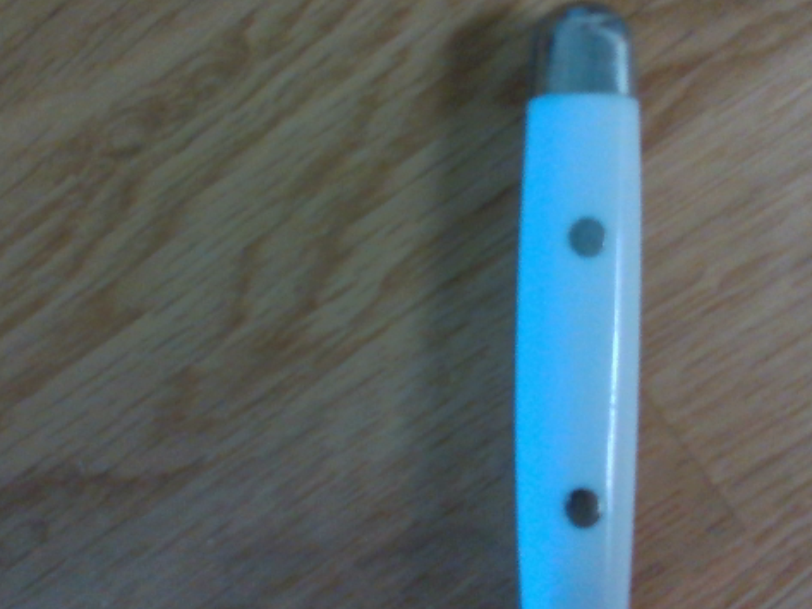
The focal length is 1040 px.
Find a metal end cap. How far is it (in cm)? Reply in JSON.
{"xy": [586, 55], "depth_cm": 13.6}
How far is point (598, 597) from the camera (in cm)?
13.3
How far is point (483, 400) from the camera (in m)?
0.148
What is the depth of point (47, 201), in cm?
14.9
